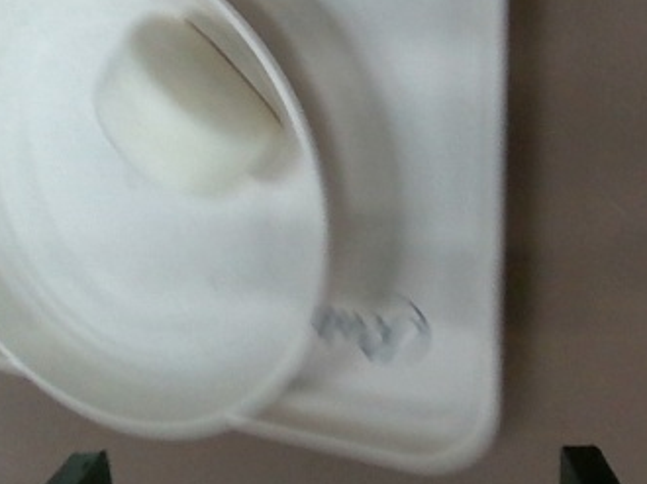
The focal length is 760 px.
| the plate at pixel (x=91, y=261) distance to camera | 13.7 in |
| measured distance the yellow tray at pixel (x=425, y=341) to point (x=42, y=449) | No yellow tray in view |
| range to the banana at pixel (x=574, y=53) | Not in view |
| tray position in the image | (x=422, y=104) |
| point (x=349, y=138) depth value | 10.5 in |
